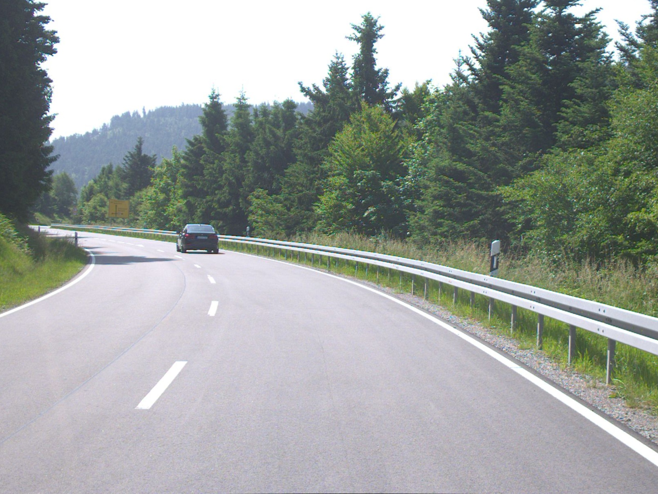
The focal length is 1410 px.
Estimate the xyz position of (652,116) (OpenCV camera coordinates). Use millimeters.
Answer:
(8171, -3268, 35563)

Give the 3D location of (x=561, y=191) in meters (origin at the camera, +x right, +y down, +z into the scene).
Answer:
(5.84, -1.38, 35.41)

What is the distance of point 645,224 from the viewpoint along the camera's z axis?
114 feet

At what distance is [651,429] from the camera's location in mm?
10931

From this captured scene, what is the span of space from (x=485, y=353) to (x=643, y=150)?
827 inches

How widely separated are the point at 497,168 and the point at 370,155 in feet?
42.6

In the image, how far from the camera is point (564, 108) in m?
50.8

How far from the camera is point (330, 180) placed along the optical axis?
74270 mm

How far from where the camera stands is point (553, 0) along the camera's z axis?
59.0m

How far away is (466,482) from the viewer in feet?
27.5

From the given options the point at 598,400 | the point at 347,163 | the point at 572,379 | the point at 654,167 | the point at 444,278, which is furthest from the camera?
the point at 347,163

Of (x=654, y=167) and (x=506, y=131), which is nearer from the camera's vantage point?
(x=654, y=167)

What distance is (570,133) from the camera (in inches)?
1773

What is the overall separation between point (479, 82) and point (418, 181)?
29.6ft

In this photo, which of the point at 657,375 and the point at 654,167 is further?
the point at 654,167

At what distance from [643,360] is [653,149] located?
23.8m

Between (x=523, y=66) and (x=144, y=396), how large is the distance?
128 feet

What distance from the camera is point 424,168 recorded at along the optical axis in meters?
67.4

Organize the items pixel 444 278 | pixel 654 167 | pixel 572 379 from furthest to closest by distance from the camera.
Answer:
pixel 654 167 > pixel 444 278 > pixel 572 379

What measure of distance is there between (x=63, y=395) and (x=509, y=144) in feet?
131

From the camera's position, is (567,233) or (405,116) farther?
(405,116)

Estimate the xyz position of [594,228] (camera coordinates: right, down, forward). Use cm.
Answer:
(653, -45, 3464)

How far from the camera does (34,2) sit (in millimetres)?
62941
